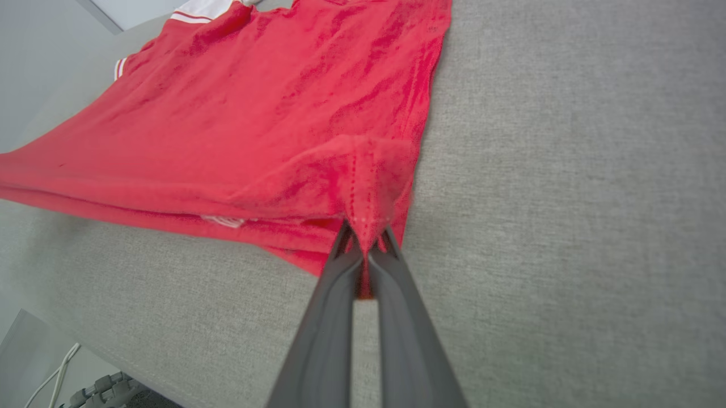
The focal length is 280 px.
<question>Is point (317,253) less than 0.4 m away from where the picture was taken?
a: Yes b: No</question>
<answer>a</answer>
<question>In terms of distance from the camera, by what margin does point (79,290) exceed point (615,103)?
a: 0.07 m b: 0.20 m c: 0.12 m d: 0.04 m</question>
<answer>a</answer>
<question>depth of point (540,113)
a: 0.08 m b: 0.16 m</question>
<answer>b</answer>
